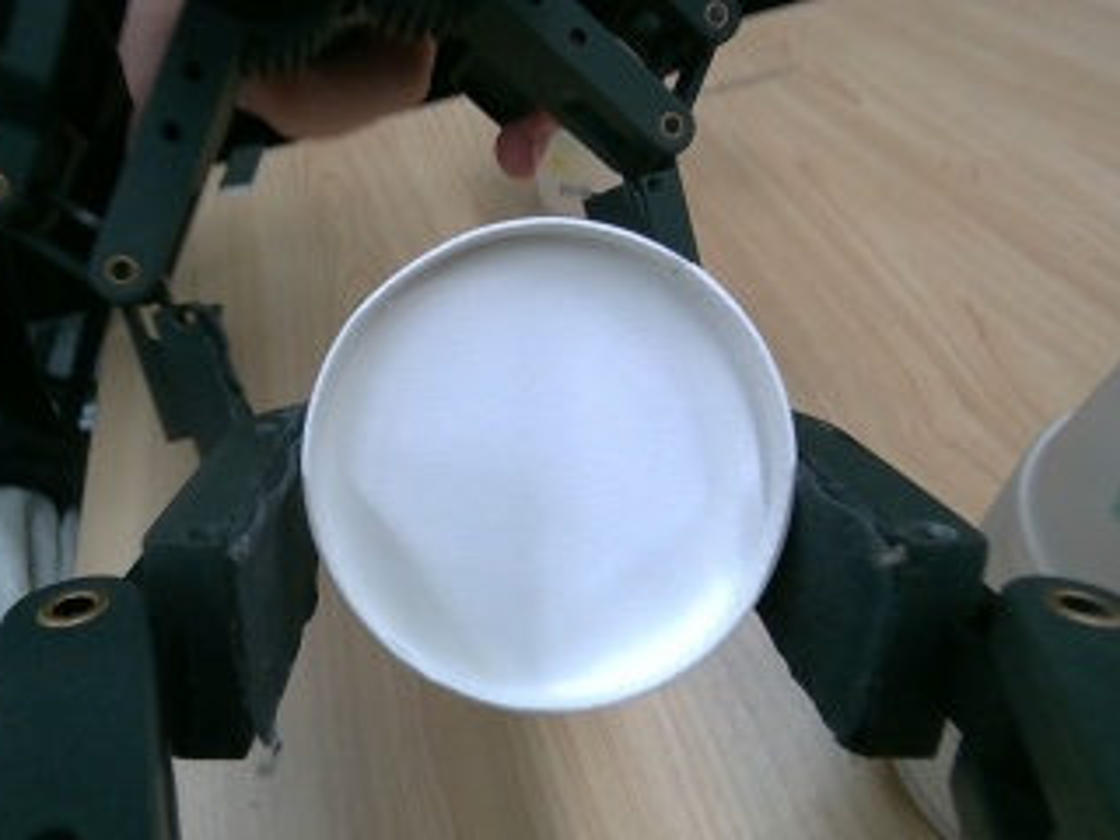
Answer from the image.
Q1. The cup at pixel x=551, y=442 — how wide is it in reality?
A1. 5.2 cm

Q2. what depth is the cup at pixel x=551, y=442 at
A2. 8.5 cm

